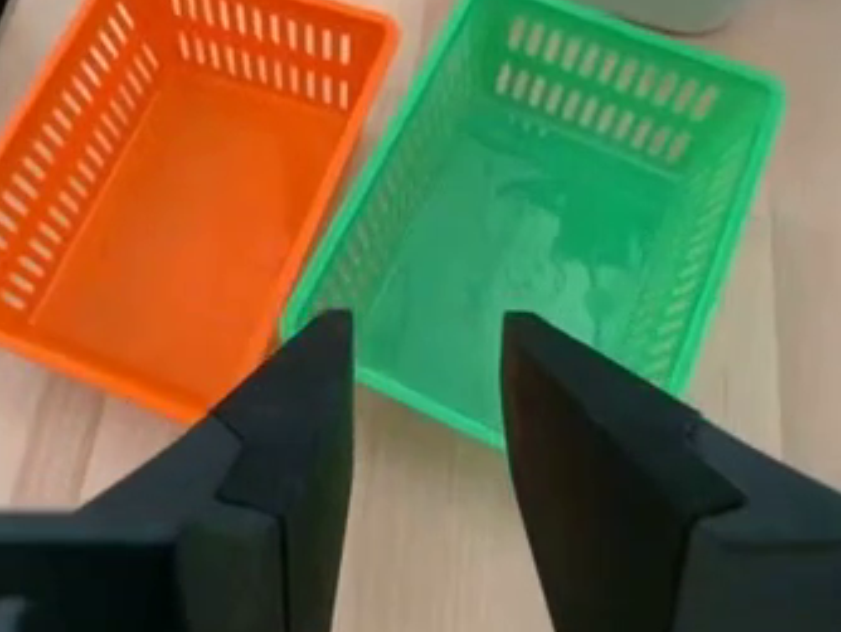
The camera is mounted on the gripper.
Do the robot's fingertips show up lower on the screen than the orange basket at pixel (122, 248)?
yes

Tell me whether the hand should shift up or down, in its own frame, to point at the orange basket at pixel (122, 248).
down

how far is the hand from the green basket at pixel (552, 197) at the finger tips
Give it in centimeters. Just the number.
22.1

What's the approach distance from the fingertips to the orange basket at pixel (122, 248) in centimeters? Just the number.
19.6

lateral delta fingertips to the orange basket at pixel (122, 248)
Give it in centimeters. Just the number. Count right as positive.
-9.7

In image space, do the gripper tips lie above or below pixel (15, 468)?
above

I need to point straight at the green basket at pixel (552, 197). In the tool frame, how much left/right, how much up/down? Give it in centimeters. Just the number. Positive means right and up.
[6.9, -4.4]

